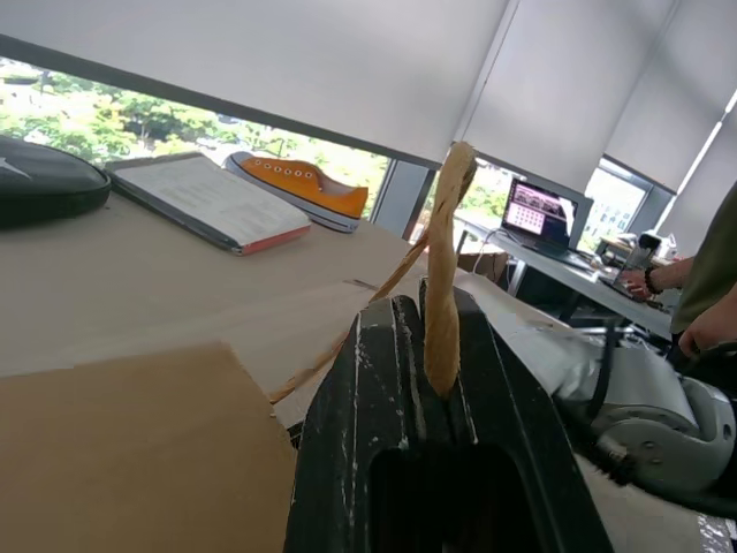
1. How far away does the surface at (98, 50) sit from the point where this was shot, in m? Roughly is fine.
About 0.66 meters.
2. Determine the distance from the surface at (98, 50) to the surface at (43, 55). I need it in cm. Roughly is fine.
About 7 centimeters.
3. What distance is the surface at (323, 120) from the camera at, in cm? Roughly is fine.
About 108 centimeters.
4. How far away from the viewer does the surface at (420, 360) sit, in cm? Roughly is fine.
About 7 centimeters.
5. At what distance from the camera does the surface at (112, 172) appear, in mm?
About 533 millimeters.
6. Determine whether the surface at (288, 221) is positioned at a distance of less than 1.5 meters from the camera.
Yes.
